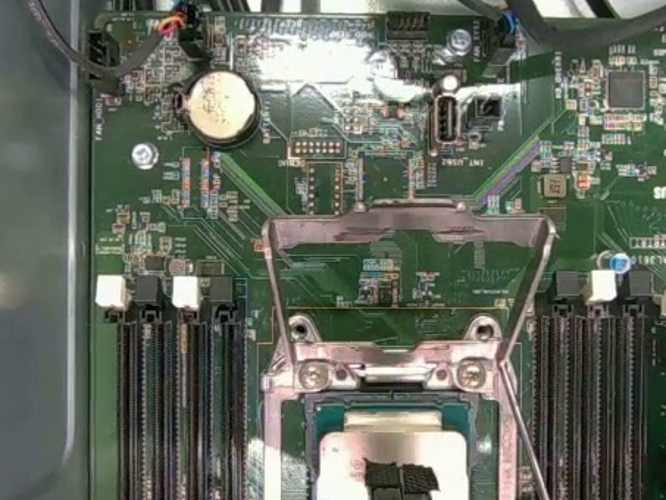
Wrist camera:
Which one is deeper in the image, the spot at pixel (127, 115) or the spot at pixel (428, 494)?
The spot at pixel (127, 115).
depth from camera for the spot at pixel (275, 174)
Report lengths in cm.
17.9 cm.
How far is it from the socket at (283, 381) over to the cpu at (344, 472) in cm?
3.2 cm.
what is distance of the socket at (283, 381) to the camera
Report lengths in cm.
17.4 cm.
